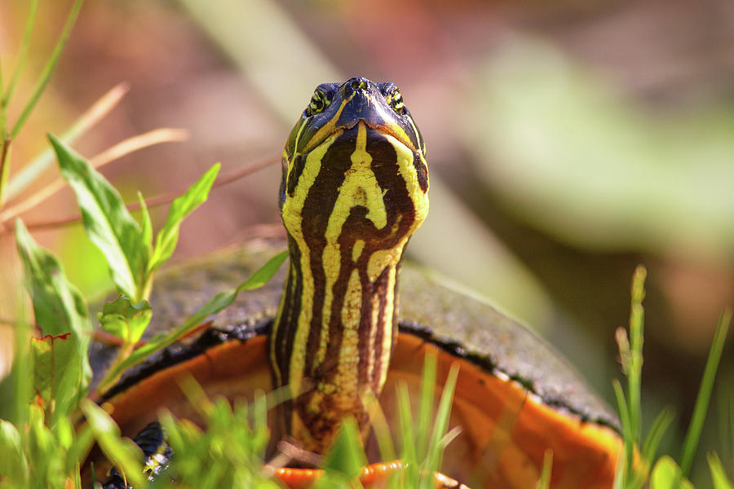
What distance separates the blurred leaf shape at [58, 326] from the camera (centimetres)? 29.6 centimetres
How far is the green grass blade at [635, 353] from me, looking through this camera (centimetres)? 28.6 centimetres
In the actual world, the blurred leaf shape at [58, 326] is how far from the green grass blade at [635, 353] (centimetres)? 15.3 centimetres
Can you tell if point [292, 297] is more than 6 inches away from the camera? yes
